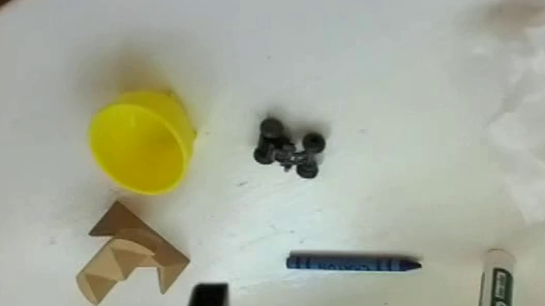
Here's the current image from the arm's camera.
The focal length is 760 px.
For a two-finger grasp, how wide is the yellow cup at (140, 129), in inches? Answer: 2.4
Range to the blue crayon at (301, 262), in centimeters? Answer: 49.4
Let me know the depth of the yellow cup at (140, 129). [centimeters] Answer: 43.5
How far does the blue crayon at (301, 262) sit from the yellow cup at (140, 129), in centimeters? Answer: 13.6
